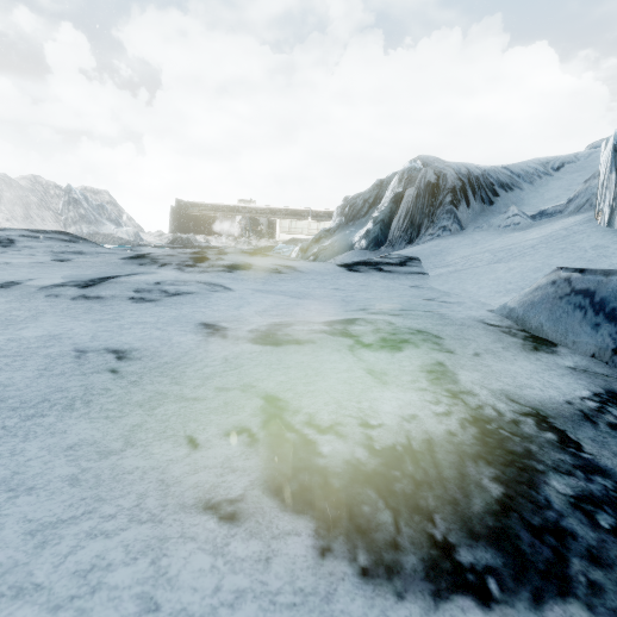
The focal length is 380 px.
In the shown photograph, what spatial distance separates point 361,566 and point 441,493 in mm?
354

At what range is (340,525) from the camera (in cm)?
95

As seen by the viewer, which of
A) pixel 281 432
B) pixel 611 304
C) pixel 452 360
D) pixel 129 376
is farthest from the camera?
pixel 611 304

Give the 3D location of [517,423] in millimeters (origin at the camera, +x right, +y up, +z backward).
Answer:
(795, -435, -1551)

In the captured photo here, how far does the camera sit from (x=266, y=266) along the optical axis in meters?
6.48

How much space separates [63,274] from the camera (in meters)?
5.06

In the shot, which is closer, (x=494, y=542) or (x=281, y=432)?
(x=494, y=542)

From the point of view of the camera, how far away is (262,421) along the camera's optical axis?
1341mm

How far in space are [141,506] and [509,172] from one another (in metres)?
14.0

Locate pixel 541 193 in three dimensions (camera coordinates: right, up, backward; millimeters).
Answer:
(6638, 3333, -11235)

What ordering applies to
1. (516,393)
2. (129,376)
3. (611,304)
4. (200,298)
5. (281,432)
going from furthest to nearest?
(200,298), (611,304), (516,393), (129,376), (281,432)

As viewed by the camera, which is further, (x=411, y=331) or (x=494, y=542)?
(x=411, y=331)

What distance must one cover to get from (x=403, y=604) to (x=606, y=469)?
989 millimetres

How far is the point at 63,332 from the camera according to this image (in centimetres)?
226

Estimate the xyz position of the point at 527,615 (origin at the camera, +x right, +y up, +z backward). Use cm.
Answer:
(44, -62, -84)

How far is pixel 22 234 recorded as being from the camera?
1234cm

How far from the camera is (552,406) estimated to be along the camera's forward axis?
174cm

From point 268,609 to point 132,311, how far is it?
257cm

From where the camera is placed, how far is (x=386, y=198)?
1442 centimetres

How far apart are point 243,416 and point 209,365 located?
0.52 metres

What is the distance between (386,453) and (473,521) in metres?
0.27

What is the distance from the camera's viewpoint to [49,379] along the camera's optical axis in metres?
1.61

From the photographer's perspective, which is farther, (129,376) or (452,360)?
(452,360)
